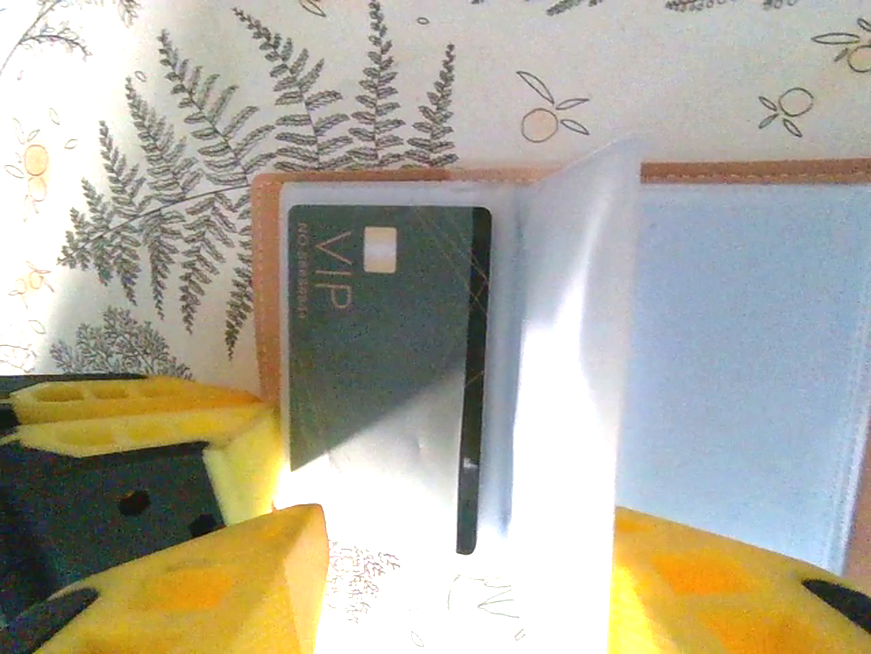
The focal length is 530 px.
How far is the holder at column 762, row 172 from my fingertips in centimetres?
around 9.6 cm
